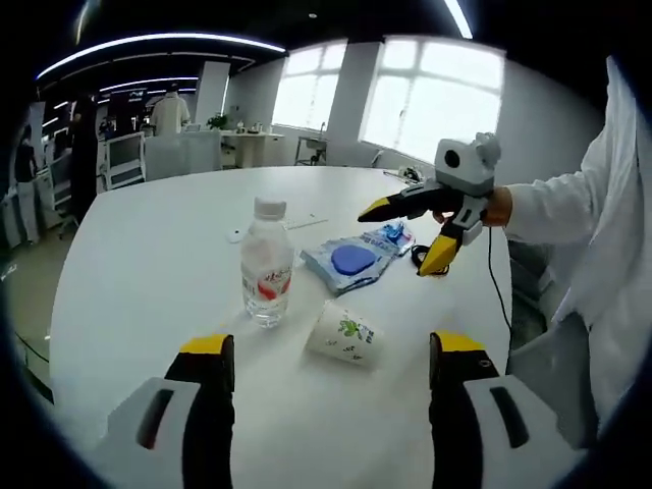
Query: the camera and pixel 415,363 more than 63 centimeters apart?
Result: No
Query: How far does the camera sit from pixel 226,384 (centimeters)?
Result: 7.0 centimeters
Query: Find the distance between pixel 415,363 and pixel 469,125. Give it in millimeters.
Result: 2547 millimeters
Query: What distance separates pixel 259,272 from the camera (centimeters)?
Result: 21.4 centimeters
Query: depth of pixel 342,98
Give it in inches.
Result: 106.9 inches
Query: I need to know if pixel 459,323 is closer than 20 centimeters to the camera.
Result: No
